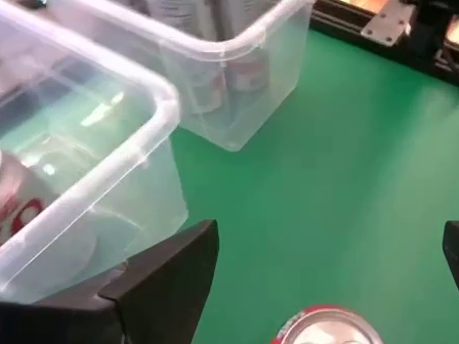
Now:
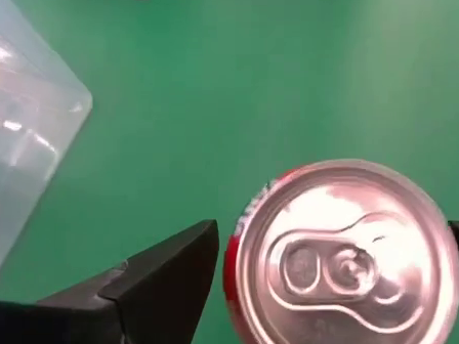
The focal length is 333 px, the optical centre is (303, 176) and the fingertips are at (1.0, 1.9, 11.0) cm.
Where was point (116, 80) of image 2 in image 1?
[206, 204]
